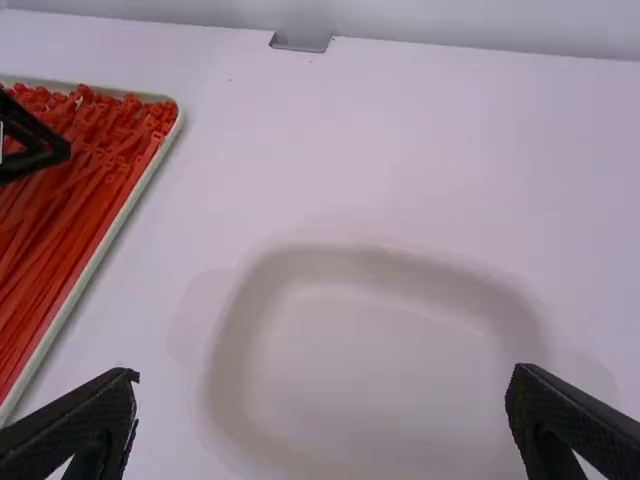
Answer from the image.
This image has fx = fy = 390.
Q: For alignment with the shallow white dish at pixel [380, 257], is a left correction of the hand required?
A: No.
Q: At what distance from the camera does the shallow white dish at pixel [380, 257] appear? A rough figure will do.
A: 25 cm.
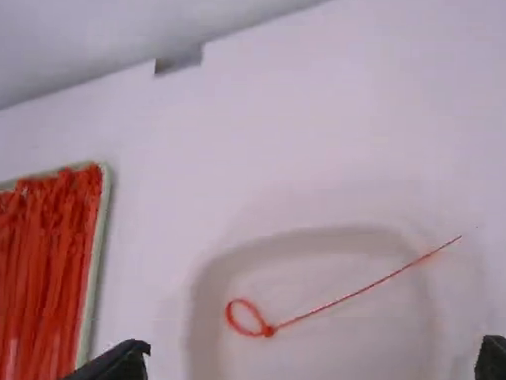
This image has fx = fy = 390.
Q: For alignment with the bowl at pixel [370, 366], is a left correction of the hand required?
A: No.
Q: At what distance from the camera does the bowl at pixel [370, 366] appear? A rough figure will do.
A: 28 cm.
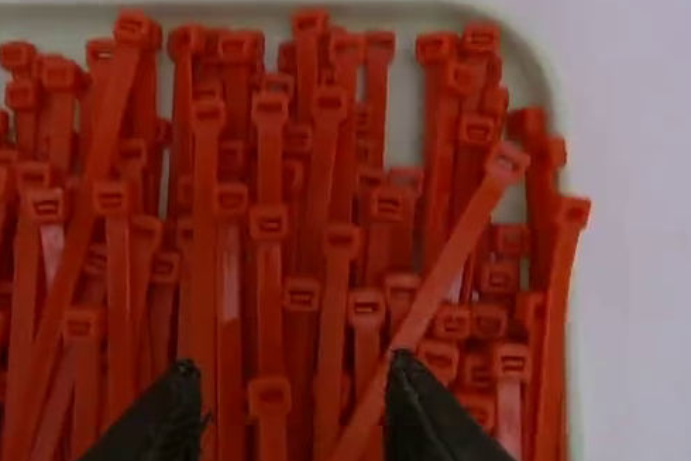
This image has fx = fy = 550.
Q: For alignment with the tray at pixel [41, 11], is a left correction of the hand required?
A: Yes.
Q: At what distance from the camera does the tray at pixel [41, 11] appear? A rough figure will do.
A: 16 cm.
